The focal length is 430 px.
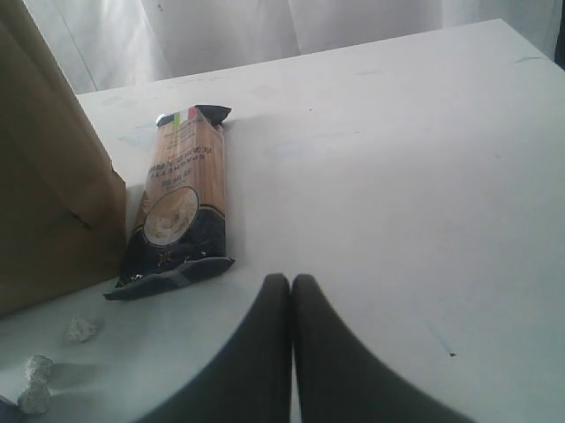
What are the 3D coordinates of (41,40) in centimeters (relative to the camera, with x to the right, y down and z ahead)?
(-16.8, -10.6, 30.8)

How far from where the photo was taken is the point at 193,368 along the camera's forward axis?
0.940ft

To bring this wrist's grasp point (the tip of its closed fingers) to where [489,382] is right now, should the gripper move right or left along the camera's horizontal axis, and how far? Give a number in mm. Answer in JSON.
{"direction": "right", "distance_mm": 113}

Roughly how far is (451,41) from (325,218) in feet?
1.245

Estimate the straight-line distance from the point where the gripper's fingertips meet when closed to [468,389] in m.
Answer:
0.175

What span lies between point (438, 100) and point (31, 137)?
1.316ft

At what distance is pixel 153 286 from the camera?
33.3 cm

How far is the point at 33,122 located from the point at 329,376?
0.954 feet

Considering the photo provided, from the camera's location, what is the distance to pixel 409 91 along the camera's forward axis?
0.518 metres

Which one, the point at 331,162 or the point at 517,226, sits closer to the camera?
the point at 517,226

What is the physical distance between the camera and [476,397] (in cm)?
23.8

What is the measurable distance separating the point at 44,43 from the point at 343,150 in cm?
27.7

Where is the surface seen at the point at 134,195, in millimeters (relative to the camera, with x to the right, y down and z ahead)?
(-156, 3, 464)

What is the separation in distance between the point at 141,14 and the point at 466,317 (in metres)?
0.687

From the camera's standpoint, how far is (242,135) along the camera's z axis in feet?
1.700

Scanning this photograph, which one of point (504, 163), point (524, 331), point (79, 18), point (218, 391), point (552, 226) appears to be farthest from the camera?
point (79, 18)

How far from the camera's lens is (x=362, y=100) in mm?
526

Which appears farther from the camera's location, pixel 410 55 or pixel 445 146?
pixel 410 55

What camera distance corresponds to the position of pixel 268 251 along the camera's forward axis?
1.169 feet

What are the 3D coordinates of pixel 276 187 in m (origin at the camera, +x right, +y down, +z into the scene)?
(-0.004, -0.005, 0.423)

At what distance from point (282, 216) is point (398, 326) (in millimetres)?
146

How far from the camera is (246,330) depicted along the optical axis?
0.087 metres

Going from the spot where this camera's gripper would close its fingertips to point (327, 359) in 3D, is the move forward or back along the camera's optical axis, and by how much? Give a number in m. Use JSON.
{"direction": "back", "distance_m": 0.044}

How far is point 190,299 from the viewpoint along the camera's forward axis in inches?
13.15

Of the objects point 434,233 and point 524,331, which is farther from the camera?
point 434,233

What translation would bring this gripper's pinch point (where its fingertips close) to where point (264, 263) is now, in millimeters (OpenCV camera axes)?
(-15, 23, 227)

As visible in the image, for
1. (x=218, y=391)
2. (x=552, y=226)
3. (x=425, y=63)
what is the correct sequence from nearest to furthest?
(x=218, y=391)
(x=552, y=226)
(x=425, y=63)
